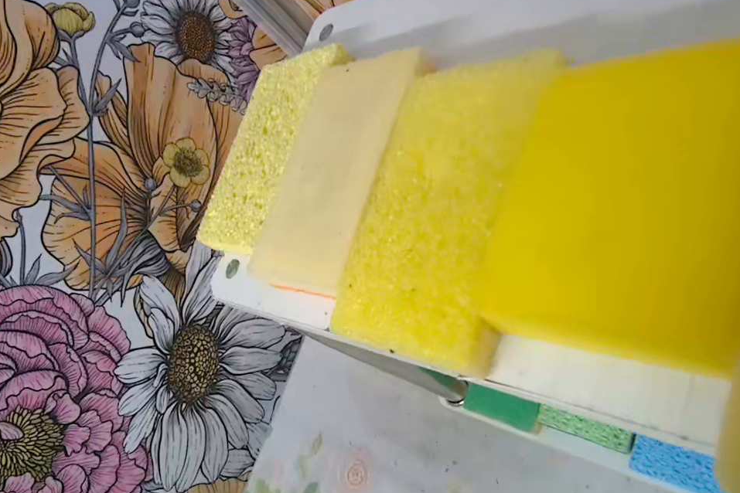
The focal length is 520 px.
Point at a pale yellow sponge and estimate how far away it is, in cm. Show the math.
Location: (243, 194)
Edge pixels: (211, 247), (314, 48)
Size in pixels = √((314 − 211)² + (247 − 48)²) = 224 px
Real size ≈ 12.8 cm
Depth = focal length × real size / size in pixels = 520 × 12.8 / 224 = 29.7 cm
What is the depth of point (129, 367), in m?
0.67
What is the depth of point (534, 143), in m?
0.18
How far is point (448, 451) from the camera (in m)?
0.57
